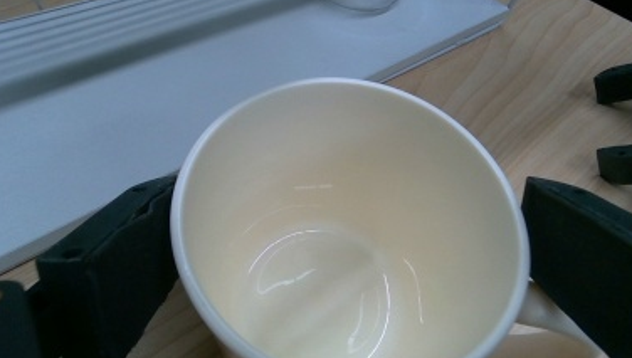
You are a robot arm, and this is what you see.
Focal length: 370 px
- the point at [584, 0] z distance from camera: 33 cm
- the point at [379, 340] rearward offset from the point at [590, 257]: 5 cm
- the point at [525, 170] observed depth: 21 cm
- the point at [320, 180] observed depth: 13 cm
